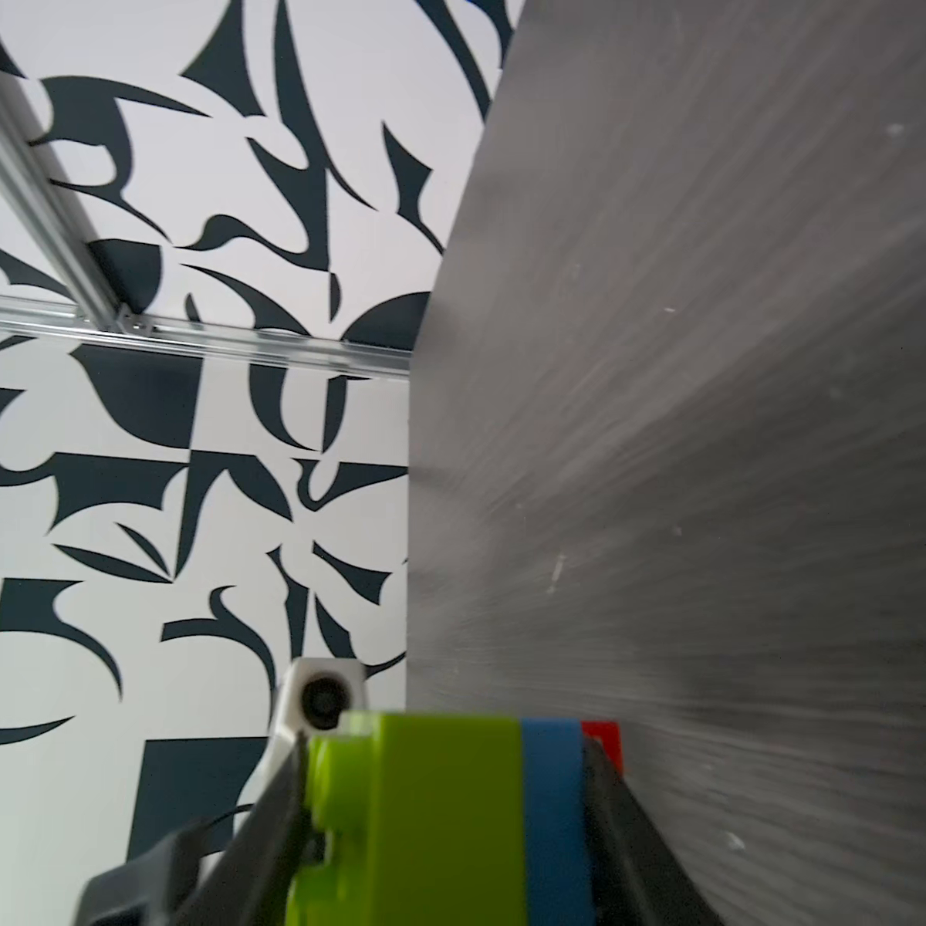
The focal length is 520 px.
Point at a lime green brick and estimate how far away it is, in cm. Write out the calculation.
Pixel: (415, 779)
Edge pixels: (314, 819), (522, 819)
Size in pixels = 522 − 314 = 208 px
True size ≈ 2.7 cm
Distance = focal length × true size ÷ size in pixels = 520 × 2.7 ÷ 208 = 6.8 cm
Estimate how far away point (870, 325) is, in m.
0.10
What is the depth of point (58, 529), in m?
0.63
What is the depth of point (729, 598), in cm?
13.0
